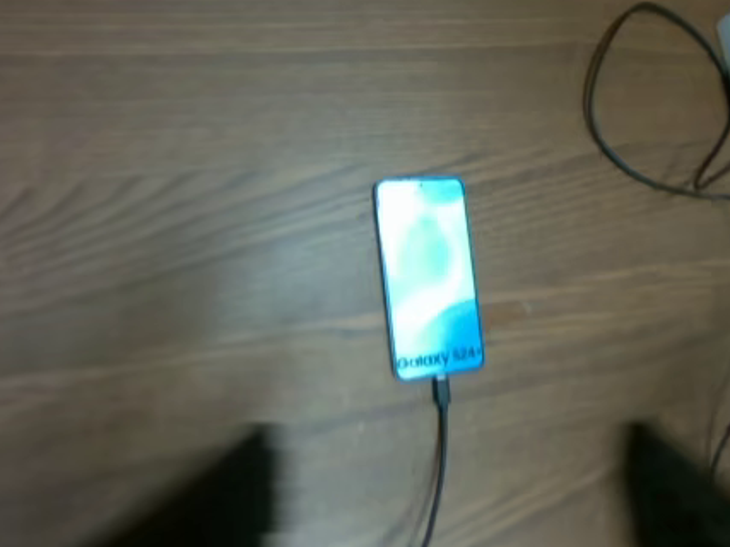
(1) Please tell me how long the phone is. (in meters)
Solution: 0.157
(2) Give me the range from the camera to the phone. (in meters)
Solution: 0.441
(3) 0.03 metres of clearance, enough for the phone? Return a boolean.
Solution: False
